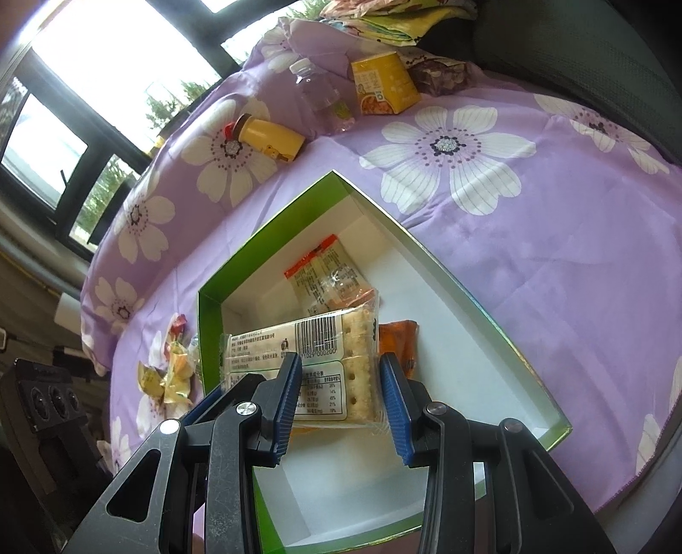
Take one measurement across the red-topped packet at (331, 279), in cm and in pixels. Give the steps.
Actual size ≈ 6.8 cm
Opposite edges: (298, 302), (354, 264)
Size in pixels = √((354 − 298)² + (302 − 264)²) = 68 px
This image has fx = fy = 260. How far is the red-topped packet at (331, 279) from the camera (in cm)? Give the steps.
Depth = focal length × actual size ÷ size in pixels = 260 × 6.8 ÷ 68 = 26.0 cm
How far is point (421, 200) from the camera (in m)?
0.26
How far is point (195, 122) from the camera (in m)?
0.46
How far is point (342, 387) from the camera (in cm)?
11.2
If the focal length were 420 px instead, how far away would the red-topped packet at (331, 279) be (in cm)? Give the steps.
Depth = focal length × actual size ÷ size in pixels = 420 × 6.8 ÷ 68 = 42.0 cm
